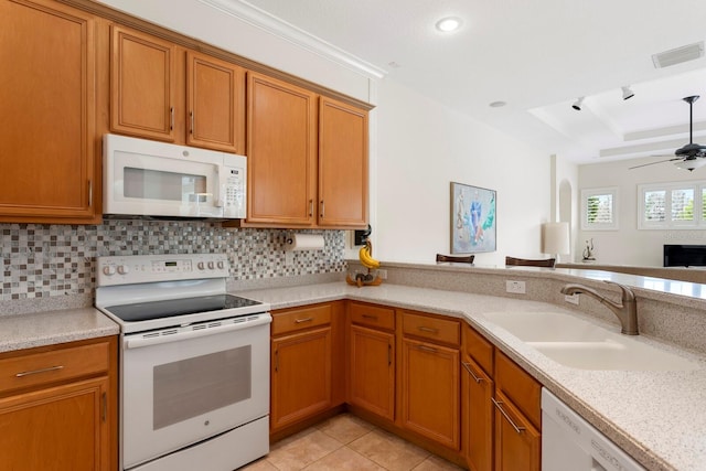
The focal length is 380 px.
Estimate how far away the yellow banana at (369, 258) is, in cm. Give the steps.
Endpoints: (363, 245), (376, 269)
Physical size ≈ 21.7 cm
Apparent size = sqrt((376 - 363)^2 + (269 - 245)^2) = 27 px
Distance from the camera = focal length * physical size / apparent size = 380 * 21.7 / 27 = 305.4 cm
